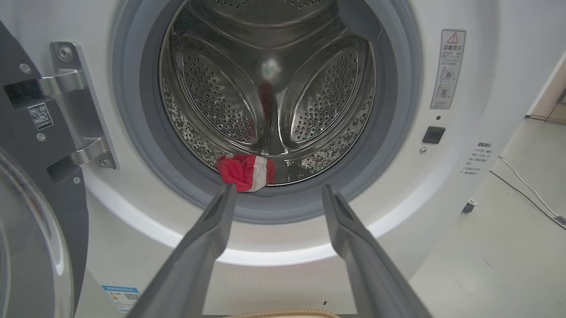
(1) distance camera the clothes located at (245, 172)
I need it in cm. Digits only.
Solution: 35.1
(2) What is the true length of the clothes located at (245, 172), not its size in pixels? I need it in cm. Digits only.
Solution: 10.0
